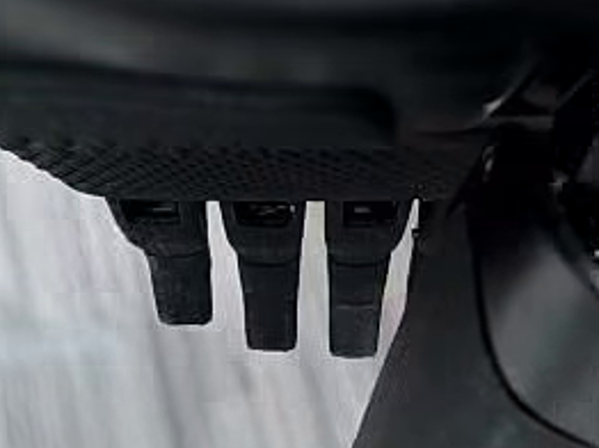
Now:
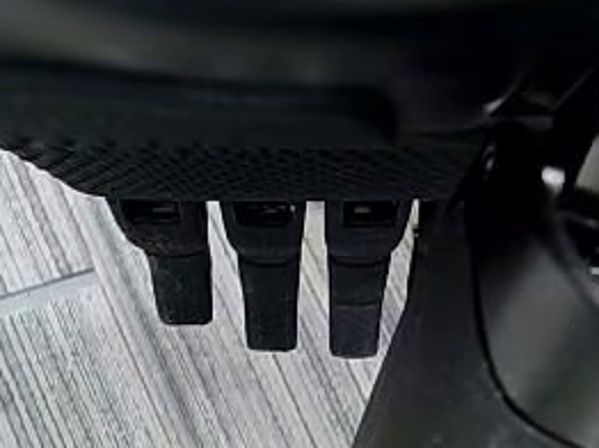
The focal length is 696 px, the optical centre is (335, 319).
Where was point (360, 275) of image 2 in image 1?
on the gripper
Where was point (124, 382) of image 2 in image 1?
[129, 432]
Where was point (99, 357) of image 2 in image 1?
[109, 402]
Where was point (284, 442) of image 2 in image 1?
out of view
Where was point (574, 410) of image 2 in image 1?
on the gripper
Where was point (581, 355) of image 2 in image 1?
on the gripper
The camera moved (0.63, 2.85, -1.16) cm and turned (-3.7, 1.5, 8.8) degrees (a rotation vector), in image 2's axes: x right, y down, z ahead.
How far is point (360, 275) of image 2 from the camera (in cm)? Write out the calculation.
Same point in image 1: it moves with the camera, so can't triangulate
Depth ≈ 15.1 cm
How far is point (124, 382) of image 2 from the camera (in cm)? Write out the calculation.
Same point in image 1: (129, 432)
Lens distortion: small
With the camera's turn undone = (129, 432) rotated by (3.7, -1.5, -8.8) degrees = (128, 419)
Disparity in y = 419 - 382 = 37 px
Pixels from centre = 419 - 319 = 100 px
Depth = (focal length × move down - pixels from centre × move ahead) / disparity = (696 × 2.85 - 100 × (-1.16)) / 37 = (1983.6 - (-116)) / 37 = 2099.6 / 37 = 56.7 cm
